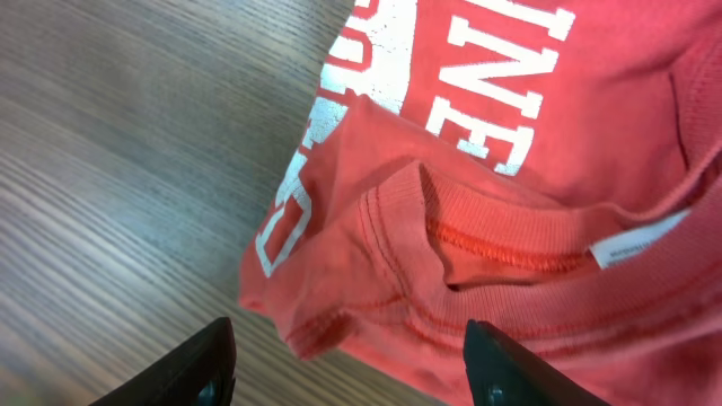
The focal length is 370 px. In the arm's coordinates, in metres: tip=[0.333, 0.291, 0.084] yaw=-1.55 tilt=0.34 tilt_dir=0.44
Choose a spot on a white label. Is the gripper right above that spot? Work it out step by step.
White label: pixel (623, 246)
Going straight down, the gripper lands at: (368, 298)
Gap right in the image ≈ 0.086 m
Gap up in the image ≈ 0.017 m
Image right, in the arm's axes = (cos(yaw), sin(yaw)) = (cos(-1.55), sin(-1.55)) = (0.021, -1.000)
Image up, in the arm's axes = (-sin(yaw), cos(yaw)) = (1.000, 0.021)
Move = gap right · image right + gap up · image up = 0.086 · (0.021, -1.000) + 0.017 · (1.000, 0.021) = (0.019, -0.086) m
New position = tip + move = (0.333, 0.291) + (0.019, -0.086) = (0.352, 0.205) m
Length of the move = √(0.019² + (-0.086)²) = 0.088 m
Lined up (within 0.02 m)? 0.088 ≥ 0.02, so no
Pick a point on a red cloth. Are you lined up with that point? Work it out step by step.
Red cloth: pixel (422, 236)
Going straight down, the gripper lands at: (368, 298)
Gap right in the image ≈ 0.017 m
Gap up in the image ≈ 0.021 m
Image right, in the arm's axes = (cos(yaw), sin(yaw)) = (cos(-1.55), sin(-1.55)) = (0.021, -1.000)
Image up, in the arm's axes = (-sin(yaw), cos(yaw)) = (1.000, 0.021)
Move = gap right · image right + gap up · image up = 0.017 · (0.021, -1.000) + 0.021 · (1.000, 0.021) = (0.021, -0.017) m
New position = tip + move = (0.333, 0.291) + (0.021, -0.017) = (0.354, 0.274) m
Length of the move = √(0.021² + (-0.017)²) = 0.027 m
Lined up (within 0.02 m)? 0.027 ≥ 0.02, so no
